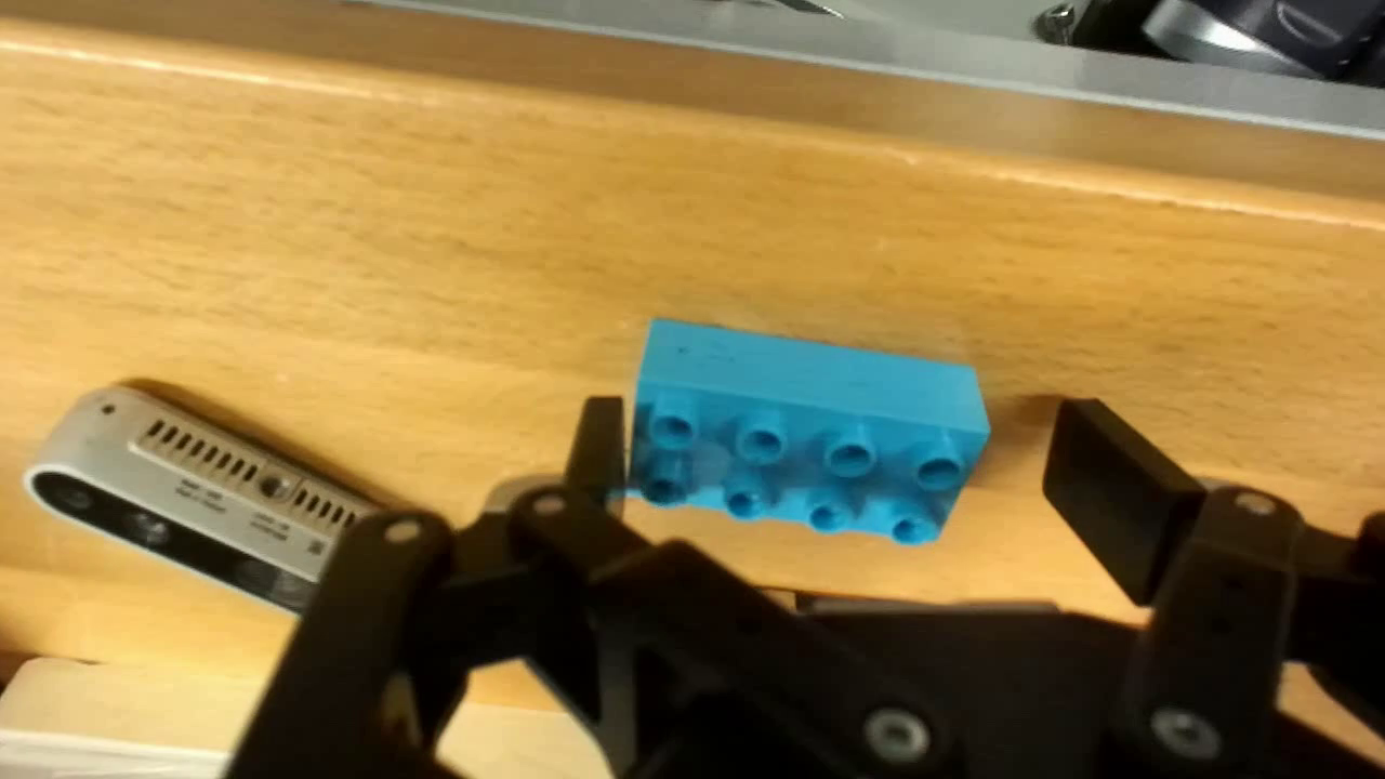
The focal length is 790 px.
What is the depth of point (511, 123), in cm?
13.4
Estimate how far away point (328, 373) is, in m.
0.174
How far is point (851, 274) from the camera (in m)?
0.148
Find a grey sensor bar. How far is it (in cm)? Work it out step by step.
Location: (205, 493)
Edge pixels: (176, 563), (233, 430)
Size in the image = sqrt((233 - 176)**2 + (563 - 430)**2) = 145 px
Actual size ~ 3.4 cm
Depth = focal length * actual size / size in the image = 790 * 3.4 / 145 = 18.5 cm
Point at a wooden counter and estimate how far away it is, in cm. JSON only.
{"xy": [433, 216], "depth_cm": 14.6}
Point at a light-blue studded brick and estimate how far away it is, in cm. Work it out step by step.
Location: (812, 379)
Edge pixels: (635, 409), (978, 461)
Size in the image = sqrt((978 - 635)**2 + (461 - 409)**2) = 347 px
Actual size ~ 6.3 cm
Depth = focal length * actual size / size in the image = 790 * 6.3 / 347 = 14.3 cm
